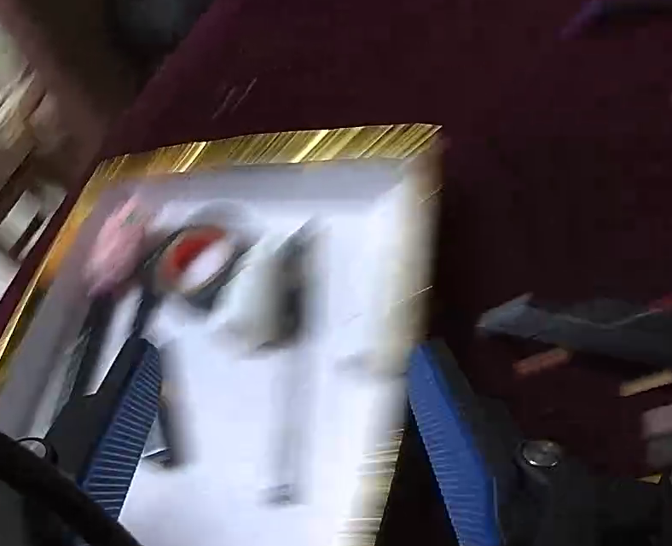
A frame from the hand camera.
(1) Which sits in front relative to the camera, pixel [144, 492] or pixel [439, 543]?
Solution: pixel [439, 543]
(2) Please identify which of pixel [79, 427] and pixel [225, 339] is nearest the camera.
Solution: pixel [79, 427]
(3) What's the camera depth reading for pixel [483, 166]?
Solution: 28.1 cm
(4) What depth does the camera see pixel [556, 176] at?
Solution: 26.2 cm
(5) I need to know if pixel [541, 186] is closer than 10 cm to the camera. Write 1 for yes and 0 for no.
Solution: 0
